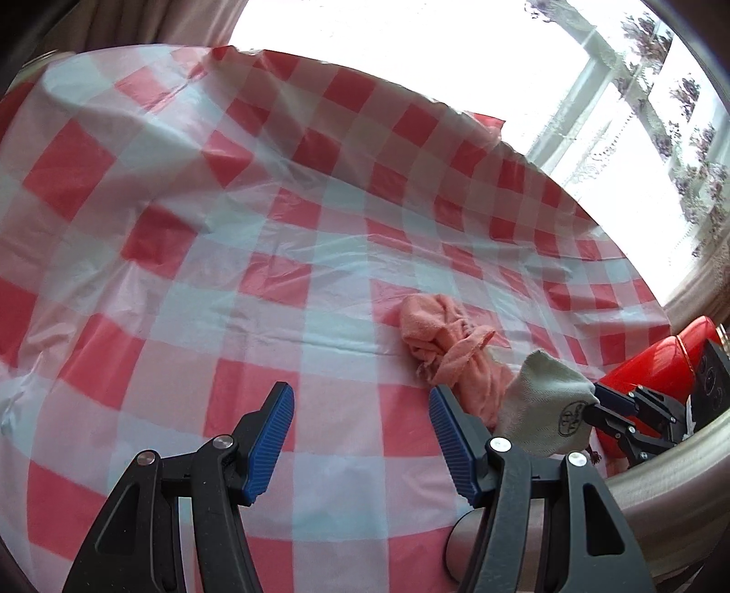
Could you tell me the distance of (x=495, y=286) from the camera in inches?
13.88

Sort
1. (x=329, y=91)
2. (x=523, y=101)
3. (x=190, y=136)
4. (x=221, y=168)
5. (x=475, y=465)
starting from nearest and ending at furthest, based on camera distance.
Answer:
(x=475, y=465) < (x=190, y=136) < (x=221, y=168) < (x=329, y=91) < (x=523, y=101)

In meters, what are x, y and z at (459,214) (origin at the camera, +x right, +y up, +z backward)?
(0.163, 0.165, -0.424)

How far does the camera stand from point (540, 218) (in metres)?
0.432

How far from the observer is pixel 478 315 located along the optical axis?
0.295m

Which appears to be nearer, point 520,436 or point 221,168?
point 520,436

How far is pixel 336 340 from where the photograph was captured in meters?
0.210

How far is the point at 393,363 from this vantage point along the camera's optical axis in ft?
0.705

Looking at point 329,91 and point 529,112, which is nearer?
point 329,91

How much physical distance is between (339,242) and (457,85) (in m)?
0.378

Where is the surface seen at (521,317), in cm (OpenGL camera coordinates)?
(21.5, -0.3, -33.4)

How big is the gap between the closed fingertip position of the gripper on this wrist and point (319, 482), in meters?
0.069

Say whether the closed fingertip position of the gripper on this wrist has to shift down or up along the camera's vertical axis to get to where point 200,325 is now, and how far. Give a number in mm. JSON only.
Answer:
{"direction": "up", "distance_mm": 27}

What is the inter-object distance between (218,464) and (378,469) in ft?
0.399

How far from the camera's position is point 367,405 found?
185mm

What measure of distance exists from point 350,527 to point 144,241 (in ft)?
0.824

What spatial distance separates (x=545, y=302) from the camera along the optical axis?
1.311 ft

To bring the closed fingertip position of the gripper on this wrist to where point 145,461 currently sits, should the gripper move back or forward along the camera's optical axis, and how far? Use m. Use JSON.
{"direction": "back", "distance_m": 0.073}

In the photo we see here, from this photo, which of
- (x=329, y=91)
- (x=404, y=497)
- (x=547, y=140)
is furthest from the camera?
(x=547, y=140)

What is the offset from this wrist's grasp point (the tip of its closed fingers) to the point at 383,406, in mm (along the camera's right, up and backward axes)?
(17, -29, -59)

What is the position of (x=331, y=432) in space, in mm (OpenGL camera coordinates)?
(-18, -74, -165)

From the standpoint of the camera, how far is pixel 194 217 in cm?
20.7

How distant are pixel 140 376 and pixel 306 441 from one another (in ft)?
0.374

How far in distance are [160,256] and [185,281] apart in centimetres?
3.5

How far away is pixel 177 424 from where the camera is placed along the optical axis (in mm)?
130
